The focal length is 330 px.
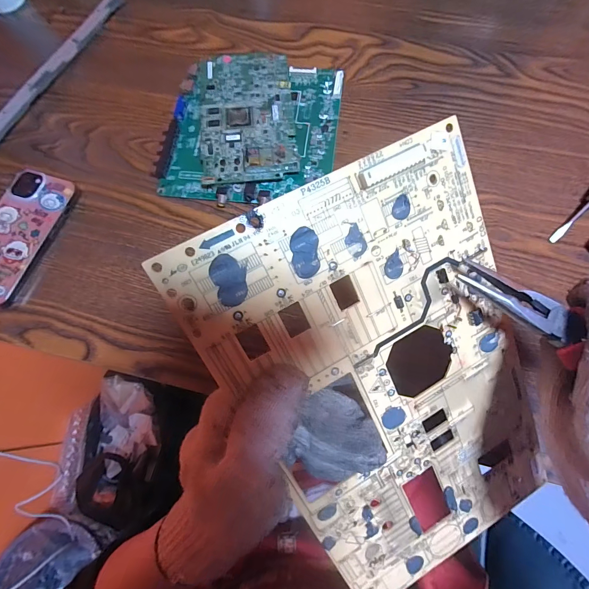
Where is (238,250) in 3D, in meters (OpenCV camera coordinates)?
(-0.025, -0.020, 0.151)

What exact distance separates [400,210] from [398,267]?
0.096ft

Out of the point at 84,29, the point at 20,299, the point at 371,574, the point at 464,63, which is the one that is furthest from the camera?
the point at 84,29

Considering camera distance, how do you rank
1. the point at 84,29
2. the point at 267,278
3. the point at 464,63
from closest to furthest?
the point at 267,278, the point at 464,63, the point at 84,29

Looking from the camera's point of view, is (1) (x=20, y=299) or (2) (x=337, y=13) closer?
(1) (x=20, y=299)

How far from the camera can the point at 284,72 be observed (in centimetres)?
39.1

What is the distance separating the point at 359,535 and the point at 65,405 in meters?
0.969

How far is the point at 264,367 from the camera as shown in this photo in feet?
0.536

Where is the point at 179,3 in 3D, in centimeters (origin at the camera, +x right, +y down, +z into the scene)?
(-16.0, -41.1, 49.2)

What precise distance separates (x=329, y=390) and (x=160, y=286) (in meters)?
0.106

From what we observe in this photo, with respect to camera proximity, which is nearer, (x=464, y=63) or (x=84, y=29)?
(x=464, y=63)

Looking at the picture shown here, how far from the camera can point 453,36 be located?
0.403m

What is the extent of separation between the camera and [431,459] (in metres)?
0.203

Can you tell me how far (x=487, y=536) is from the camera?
1.540ft

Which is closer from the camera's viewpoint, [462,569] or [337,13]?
[462,569]

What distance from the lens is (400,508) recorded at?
20.5cm

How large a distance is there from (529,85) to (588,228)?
7.44 inches

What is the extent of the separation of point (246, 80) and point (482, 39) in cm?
29.3

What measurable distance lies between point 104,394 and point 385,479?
78.2 cm

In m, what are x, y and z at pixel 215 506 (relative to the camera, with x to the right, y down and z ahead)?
(-0.037, 0.100, 0.151)

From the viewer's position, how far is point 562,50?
38.7 cm

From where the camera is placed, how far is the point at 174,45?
435 mm

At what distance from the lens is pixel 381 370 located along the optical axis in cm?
18.1
